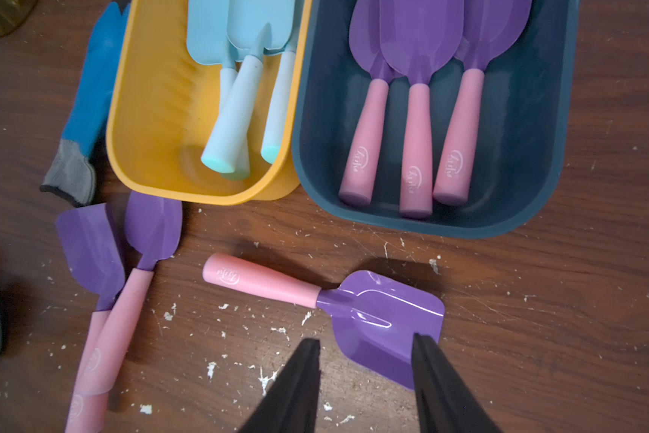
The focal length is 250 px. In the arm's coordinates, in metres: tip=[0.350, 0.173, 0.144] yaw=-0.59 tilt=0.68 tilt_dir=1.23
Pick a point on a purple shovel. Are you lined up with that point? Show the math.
Purple shovel: at (377, 309)
Spot straight below the gripper: (385, 304)
Error right in the picture ~ -0.007 m
Error up in the picture ~ -0.004 m
Picture right, in the arm's axes = (cos(yaw), sin(yaw)) = (cos(-0.59), sin(-0.59)) = (0.831, -0.556)
Picture up, in the arm's axes = (-sin(yaw), cos(yaw)) = (0.556, 0.831)
Move = error right * picture right + error up * picture up = -0.007 * (0.831, -0.556) + (-0.004) * (0.556, 0.831) = (-0.008, 0.001) m
Goal = tip + move = (0.350, 0.173) + (-0.008, 0.001) = (0.342, 0.174) m
Length of the move = sqrt((-0.008)**2 + 0.001**2) = 0.008 m
Lined up (within 0.02 m)? 0.008 < 0.02, so yes
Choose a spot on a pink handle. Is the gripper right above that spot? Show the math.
Pink handle: at (233, 273)
Spot straight below the gripper: (385, 304)
Error right in the picture ~ -0.130 m
Error up in the picture ~ 0.020 m
Picture right, in the arm's axes = (cos(yaw), sin(yaw)) = (cos(-0.59), sin(-0.59)) = (0.831, -0.556)
Picture up, in the arm's axes = (-sin(yaw), cos(yaw)) = (0.556, 0.831)
Move = error right * picture right + error up * picture up = -0.130 * (0.831, -0.556) + 0.020 * (0.556, 0.831) = (-0.097, 0.089) m
Goal = tip + move = (0.350, 0.173) + (-0.097, 0.089) = (0.253, 0.262) m
Length of the move = sqrt((-0.097)**2 + 0.089**2) = 0.132 m
Lined up (within 0.02 m)? 0.132 >= 0.02, so no
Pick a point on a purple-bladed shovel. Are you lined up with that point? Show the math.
Purple-bladed shovel: at (497, 1)
Spot straight below the gripper: (385, 304)
Error right in the picture ~ 0.093 m
Error up in the picture ~ 0.222 m
Picture right, in the arm's axes = (cos(yaw), sin(yaw)) = (cos(-0.59), sin(-0.59)) = (0.831, -0.556)
Picture up, in the arm's axes = (-sin(yaw), cos(yaw)) = (0.556, 0.831)
Move = error right * picture right + error up * picture up = 0.093 * (0.831, -0.556) + 0.222 * (0.556, 0.831) = (0.201, 0.133) m
Goal = tip + move = (0.350, 0.173) + (0.201, 0.133) = (0.551, 0.306) m
Length of the move = sqrt(0.201**2 + 0.133**2) = 0.241 m
Lined up (within 0.02 m)? 0.241 >= 0.02, so no
